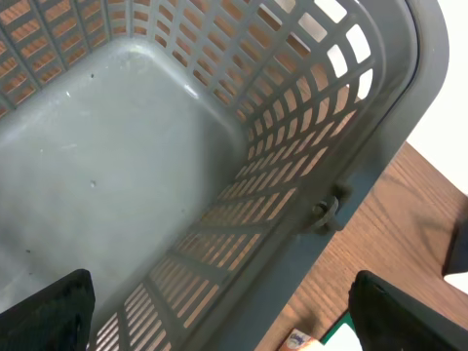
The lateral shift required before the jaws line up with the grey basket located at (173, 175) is fifty-eight millimetres left.
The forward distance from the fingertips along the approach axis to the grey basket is two hundred seventy-eight millimetres.
